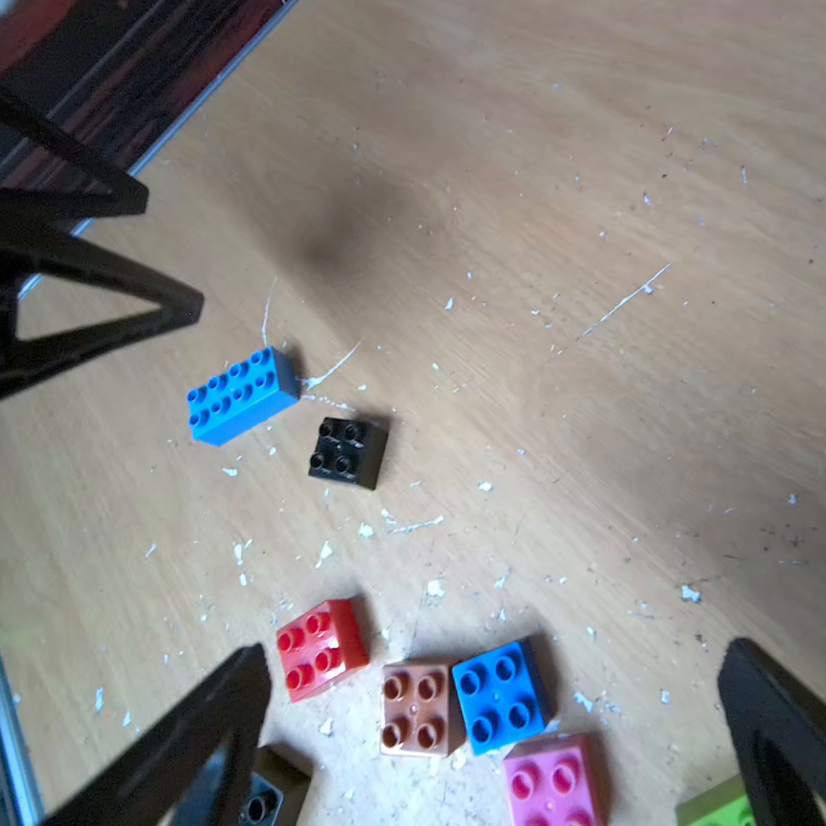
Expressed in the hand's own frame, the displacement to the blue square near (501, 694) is 0.3 inches right, 3.9 inches down and 2.4 inches forward.
